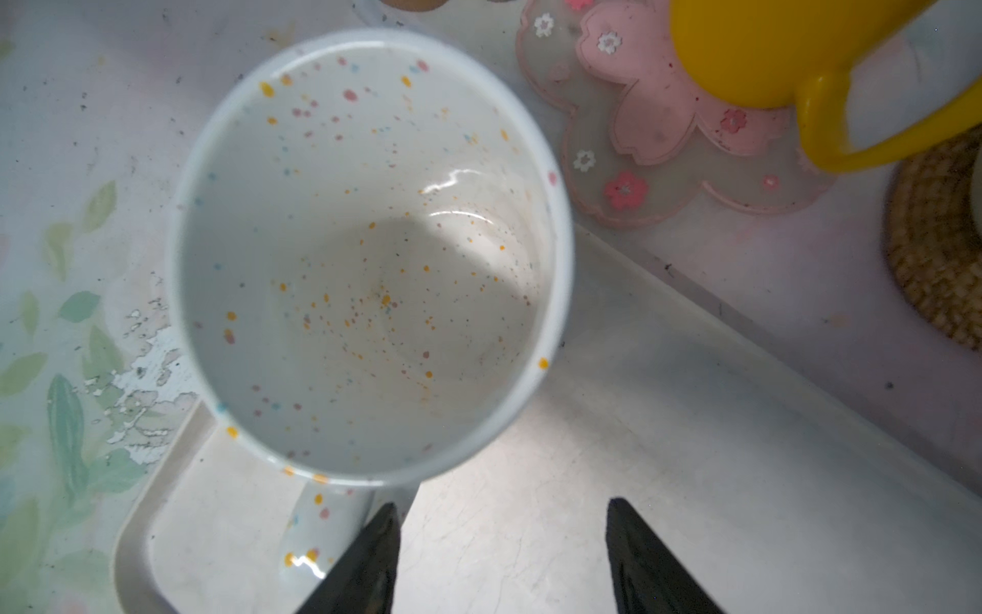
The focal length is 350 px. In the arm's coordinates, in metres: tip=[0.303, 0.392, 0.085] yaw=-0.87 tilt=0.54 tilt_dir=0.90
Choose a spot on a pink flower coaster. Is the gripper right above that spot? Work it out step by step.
Pink flower coaster: at (598, 62)
Spot straight below the gripper: (514, 445)
Error right in the image ~ 0.039 m
Error up in the image ~ 0.169 m
Image right, in the arm's axes = (cos(yaw), sin(yaw)) = (cos(-0.87), sin(-0.87)) = (0.645, -0.764)
Image up, in the arm's axes = (-sin(yaw), cos(yaw)) = (0.764, 0.645)
Move = error right * image right + error up * image up = 0.039 * (0.645, -0.764) + 0.169 * (0.764, 0.645) = (0.154, 0.079) m
New position = tip + move = (0.303, 0.392) + (0.154, 0.079) = (0.457, 0.471) m
Length of the move = sqrt(0.154**2 + 0.079**2) = 0.173 m
Lined up (within 0.02 m)? 0.173 >= 0.02, so no
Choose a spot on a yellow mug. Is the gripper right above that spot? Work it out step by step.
Yellow mug: at (768, 54)
Spot straight below the gripper: (514, 445)
Error right in the image ~ 0.088 m
Error up in the image ~ 0.137 m
Image right, in the arm's axes = (cos(yaw), sin(yaw)) = (cos(-0.87), sin(-0.87)) = (0.645, -0.764)
Image up, in the arm's axes = (-sin(yaw), cos(yaw)) = (0.764, 0.645)
Move = error right * image right + error up * image up = 0.088 * (0.645, -0.764) + 0.137 * (0.764, 0.645) = (0.161, 0.021) m
New position = tip + move = (0.303, 0.392) + (0.161, 0.021) = (0.464, 0.413) m
Length of the move = sqrt(0.161**2 + 0.021**2) = 0.162 m
Lined up (within 0.02 m)? 0.162 >= 0.02, so no
